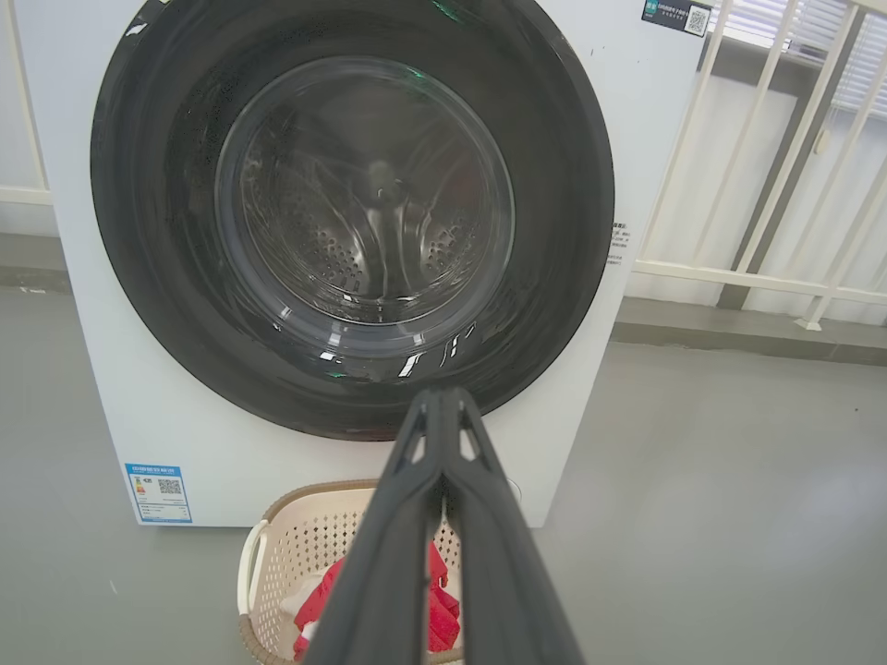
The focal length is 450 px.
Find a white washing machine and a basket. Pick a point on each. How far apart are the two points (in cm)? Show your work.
White washing machine: pixel (357, 174), depth ~ 46.0 cm
Basket: pixel (298, 538), depth ~ 54.8 cm
Difference in the image plane ~ 42.9 cm
Depth difference = 54.8 - 46.0 = 8.8 cm
Distance = sqrt(difference in the image plane**2 + depth difference**2) = sqrt(42.9**2 + 8.8**2) = 43.8 cm
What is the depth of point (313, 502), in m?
0.55
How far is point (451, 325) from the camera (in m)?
0.53
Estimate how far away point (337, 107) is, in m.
0.41
